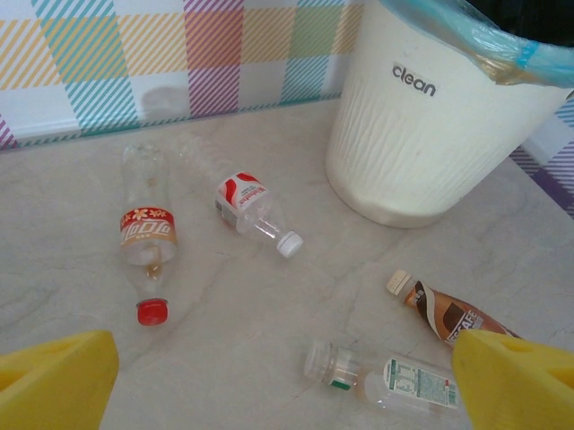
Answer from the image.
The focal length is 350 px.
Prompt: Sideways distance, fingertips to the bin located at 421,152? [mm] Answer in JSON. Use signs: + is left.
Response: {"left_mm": -156}

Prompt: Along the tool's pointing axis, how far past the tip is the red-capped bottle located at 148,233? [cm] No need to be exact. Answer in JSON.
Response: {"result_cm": 27}

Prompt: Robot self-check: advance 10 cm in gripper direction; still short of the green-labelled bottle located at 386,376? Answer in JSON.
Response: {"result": true}

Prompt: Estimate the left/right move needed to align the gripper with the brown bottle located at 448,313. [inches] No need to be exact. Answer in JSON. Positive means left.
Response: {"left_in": -8}

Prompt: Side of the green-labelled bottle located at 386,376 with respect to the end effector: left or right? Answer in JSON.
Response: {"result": "right"}

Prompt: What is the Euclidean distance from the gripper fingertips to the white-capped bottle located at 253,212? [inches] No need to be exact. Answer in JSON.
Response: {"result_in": 14}

